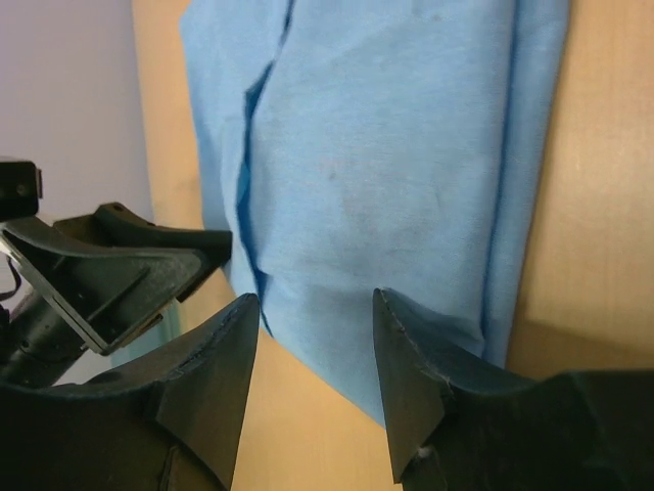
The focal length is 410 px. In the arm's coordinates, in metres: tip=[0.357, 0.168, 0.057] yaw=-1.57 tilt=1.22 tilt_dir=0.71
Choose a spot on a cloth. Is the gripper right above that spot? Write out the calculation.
Cloth: pixel (371, 130)
Spot straight below the gripper: (353, 295)
Error right in the picture ≈ 0.019 m
Error up in the picture ≈ 0.059 m
Picture right, in the arm's axes = (cos(yaw), sin(yaw)) = (cos(-1.57), sin(-1.57)) = (0.001, -1.000)
Picture up, in the arm's axes = (-sin(yaw), cos(yaw)) = (1.000, 0.001)
Move = error right × picture right + error up × picture up = 0.019 × (0.001, -1.000) + 0.059 × (1.000, 0.001) = (0.059, -0.019) m
Goal = tip + move = (0.357, 0.168) + (0.059, -0.019) = (0.416, 0.149) m
Length of the move = √(0.059² + (-0.019)²) = 0.062 m
Lined up (within 0.02 m)? 0.062 ≥ 0.02, so no
